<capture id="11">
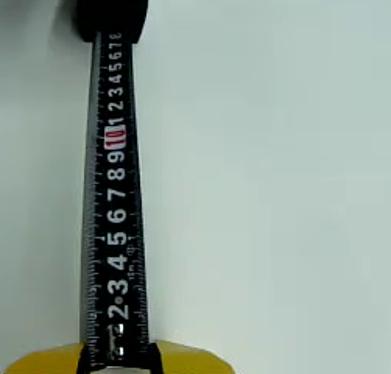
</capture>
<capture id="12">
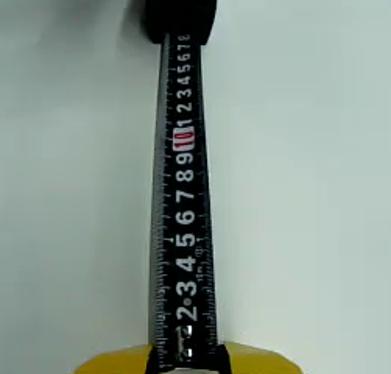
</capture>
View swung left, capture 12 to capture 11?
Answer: no
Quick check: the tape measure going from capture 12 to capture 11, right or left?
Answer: left
